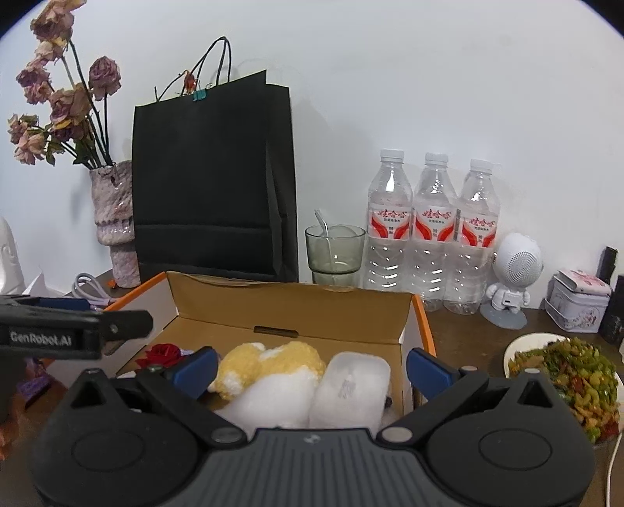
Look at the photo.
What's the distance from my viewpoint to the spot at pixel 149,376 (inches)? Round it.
3

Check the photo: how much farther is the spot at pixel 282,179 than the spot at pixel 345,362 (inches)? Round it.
7

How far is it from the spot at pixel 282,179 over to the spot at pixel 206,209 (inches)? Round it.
4

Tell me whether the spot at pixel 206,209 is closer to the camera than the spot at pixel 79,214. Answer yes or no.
yes

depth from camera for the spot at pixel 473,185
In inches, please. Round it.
13

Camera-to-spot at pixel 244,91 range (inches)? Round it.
12

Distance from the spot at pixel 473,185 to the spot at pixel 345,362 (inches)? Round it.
12

